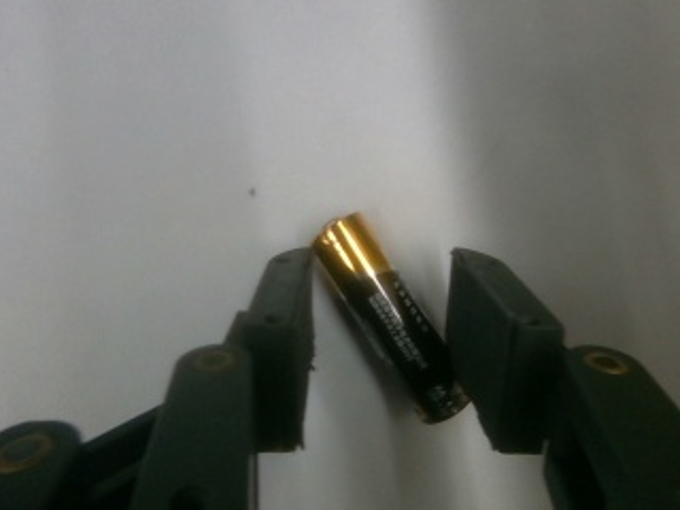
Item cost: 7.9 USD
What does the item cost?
The item costs 7.9 USD.
how far away is the battery @ (389, 319) from the camera in this shot
In centimeters, please. Round it. Reply in plain English.
Somewhere near 10 centimeters.
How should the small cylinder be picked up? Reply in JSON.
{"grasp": "close the jaws across its long sides, near the middle", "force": "gentle but firm", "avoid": ["crushing or puncturing it", "bridging both ends with metal"]}
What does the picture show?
A black and gold battery lies on a plain pale surface between two dark gripper jaws.
The spot at (370, 228) — depth in centimeters? Round it. Reply in plain English.
I'd say 11 centimeters.
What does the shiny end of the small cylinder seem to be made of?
It seems to be made of metal, or to have a metallic coating.
Along the viewing direction, how far away is the spot at (659, 171) in centimeters? Round it. Reply in plain English.
The depth is 12 centimeters.
